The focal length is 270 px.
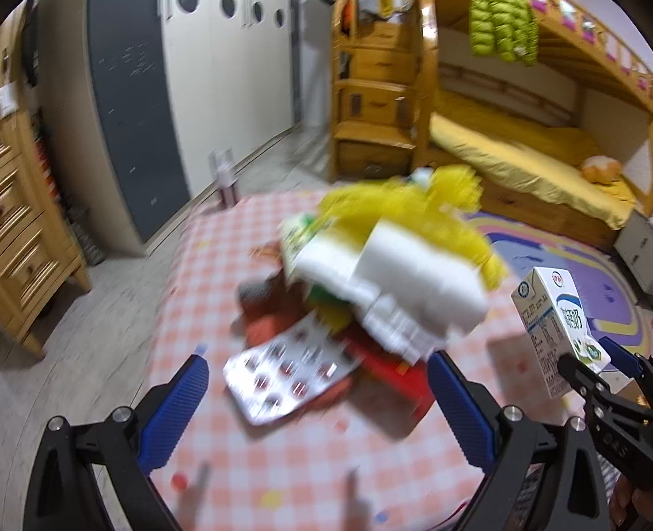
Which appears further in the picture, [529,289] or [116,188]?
[116,188]

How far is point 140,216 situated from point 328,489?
1126 mm

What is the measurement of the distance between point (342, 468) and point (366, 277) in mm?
139

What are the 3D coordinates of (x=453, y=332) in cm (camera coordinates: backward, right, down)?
(-24.5, 12.7, 6.5)

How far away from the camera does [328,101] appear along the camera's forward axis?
2.37m

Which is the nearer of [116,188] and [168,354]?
[168,354]

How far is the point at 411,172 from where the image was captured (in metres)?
1.38

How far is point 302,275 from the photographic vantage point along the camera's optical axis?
0.18m

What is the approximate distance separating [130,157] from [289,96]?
1760 millimetres

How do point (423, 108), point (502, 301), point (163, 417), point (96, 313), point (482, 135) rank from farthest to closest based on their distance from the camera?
point (482, 135)
point (423, 108)
point (96, 313)
point (502, 301)
point (163, 417)

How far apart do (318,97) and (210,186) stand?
1686 millimetres

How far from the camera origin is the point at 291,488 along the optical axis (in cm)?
14.1

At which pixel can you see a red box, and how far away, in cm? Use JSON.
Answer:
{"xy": [389, 374], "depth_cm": 17.0}

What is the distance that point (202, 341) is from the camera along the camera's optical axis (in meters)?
0.23

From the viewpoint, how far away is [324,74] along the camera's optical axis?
220.2 centimetres

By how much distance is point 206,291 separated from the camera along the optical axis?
0.28 meters

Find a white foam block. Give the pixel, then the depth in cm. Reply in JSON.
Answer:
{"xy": [415, 281], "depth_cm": 17.7}

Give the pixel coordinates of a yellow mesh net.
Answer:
[442,197]

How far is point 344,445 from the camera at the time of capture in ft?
0.55

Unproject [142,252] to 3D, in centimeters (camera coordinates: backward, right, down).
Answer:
(-97.6, -78.8, -7.0)
